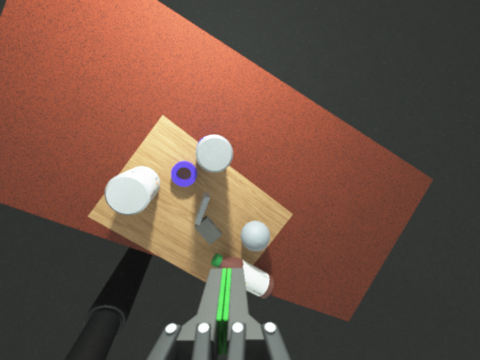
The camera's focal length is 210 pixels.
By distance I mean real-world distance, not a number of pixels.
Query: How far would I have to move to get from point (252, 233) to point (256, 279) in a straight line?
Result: 12 centimeters
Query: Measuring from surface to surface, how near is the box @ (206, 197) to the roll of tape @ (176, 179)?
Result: 4 centimeters
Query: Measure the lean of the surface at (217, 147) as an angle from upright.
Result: 90 degrees
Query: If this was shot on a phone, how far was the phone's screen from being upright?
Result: 75 degrees
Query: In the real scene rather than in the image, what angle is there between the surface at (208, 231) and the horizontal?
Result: 0 degrees
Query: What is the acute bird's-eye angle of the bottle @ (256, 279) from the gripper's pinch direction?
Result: 36 degrees
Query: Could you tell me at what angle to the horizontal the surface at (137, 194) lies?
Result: 0 degrees
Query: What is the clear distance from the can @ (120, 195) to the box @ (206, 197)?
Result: 10 centimeters
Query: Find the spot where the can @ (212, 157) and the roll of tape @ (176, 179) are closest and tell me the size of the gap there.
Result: 2 centimeters
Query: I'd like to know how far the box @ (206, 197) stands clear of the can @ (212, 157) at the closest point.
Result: 7 centimeters
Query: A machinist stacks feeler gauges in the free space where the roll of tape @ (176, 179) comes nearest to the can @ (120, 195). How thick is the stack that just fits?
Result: 3 centimeters
